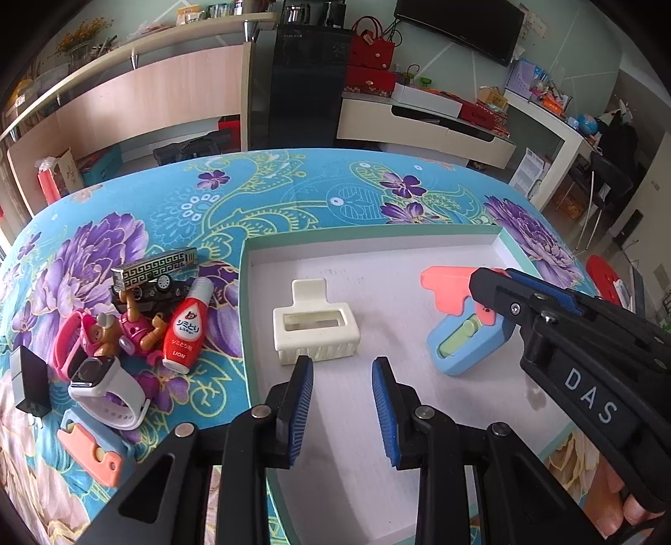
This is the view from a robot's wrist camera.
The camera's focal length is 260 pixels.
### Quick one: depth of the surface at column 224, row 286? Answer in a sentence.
From the viewpoint of this photo, the surface at column 224, row 286 is 19.8cm away.

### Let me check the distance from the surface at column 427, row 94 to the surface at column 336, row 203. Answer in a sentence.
The surface at column 427, row 94 and the surface at column 336, row 203 are 132.2cm apart.

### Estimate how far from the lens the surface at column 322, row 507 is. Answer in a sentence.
Looking through the camera, the surface at column 322, row 507 is about 11.4cm away.

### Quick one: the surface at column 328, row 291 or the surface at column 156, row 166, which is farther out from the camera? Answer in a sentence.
As for the surface at column 156, row 166 and the surface at column 328, row 291, the farther away is the surface at column 156, row 166.

